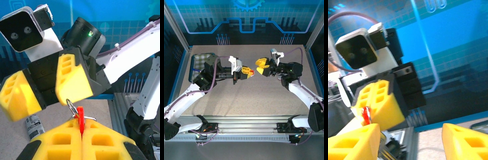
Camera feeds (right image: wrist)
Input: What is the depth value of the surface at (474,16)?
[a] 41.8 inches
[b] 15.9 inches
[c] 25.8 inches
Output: [c] 25.8 inches
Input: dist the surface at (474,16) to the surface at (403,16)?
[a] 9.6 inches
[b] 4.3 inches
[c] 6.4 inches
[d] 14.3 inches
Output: [d] 14.3 inches
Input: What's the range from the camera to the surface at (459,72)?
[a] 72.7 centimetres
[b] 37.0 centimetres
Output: [a] 72.7 centimetres
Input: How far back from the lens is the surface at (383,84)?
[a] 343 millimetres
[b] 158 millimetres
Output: [b] 158 millimetres
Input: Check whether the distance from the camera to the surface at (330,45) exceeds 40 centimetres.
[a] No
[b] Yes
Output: [b] Yes
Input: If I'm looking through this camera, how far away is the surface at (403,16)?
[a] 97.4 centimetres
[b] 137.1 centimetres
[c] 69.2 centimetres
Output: [c] 69.2 centimetres
